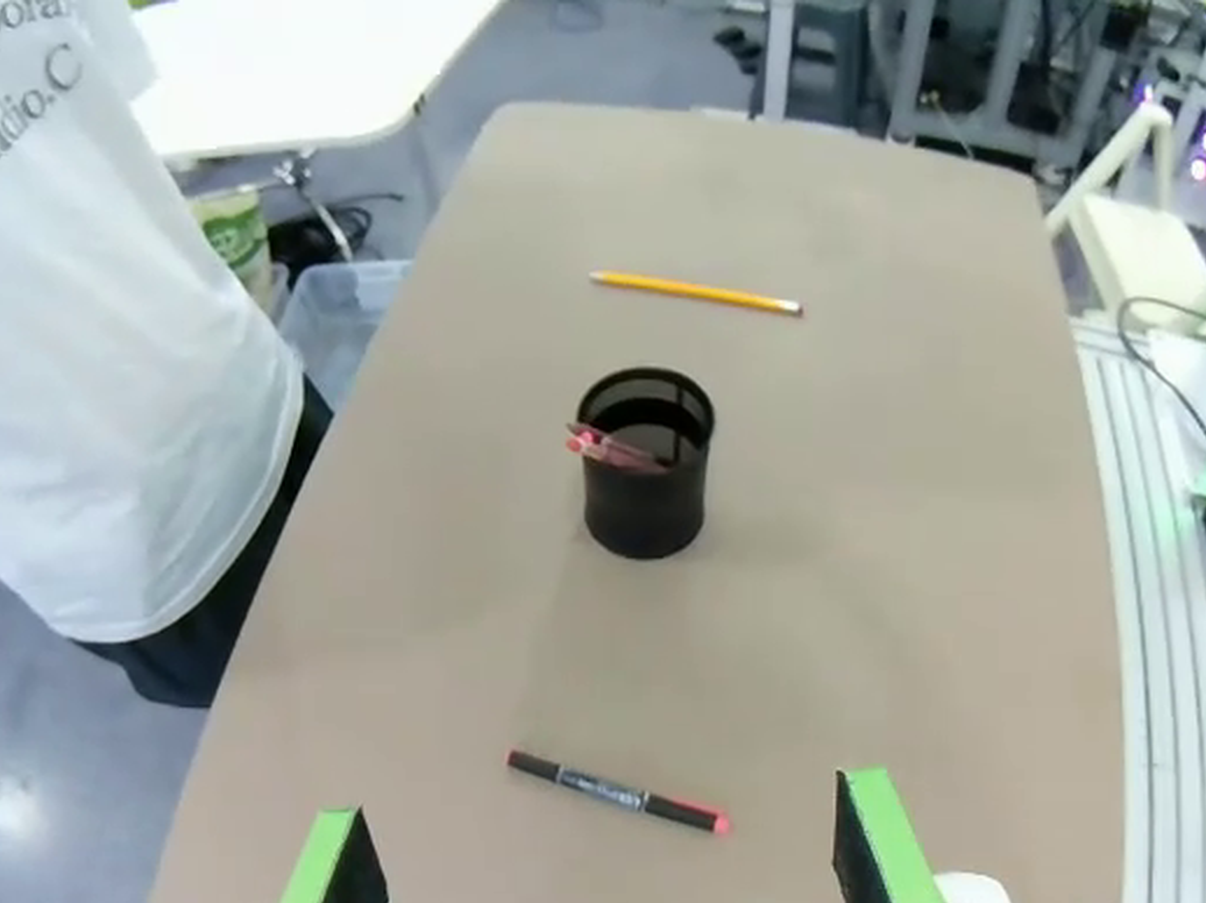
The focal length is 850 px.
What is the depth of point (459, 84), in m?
2.540
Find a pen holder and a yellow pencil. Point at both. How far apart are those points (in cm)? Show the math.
Pen holder: at (643, 510), depth: about 51.3 cm
Yellow pencil: at (627, 280), depth: about 68.7 cm
Gap in the image plane: about 21.2 cm
Depth gap = 68.7 - 51.3 = 17.4 cm
Straight-line distance = sqrt(gap in the image plane^2 + depth gap^2) = sqrt(21.2^2 + 17.4^2) = 27.4 cm
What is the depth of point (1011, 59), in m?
1.814
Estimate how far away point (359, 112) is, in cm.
86.3
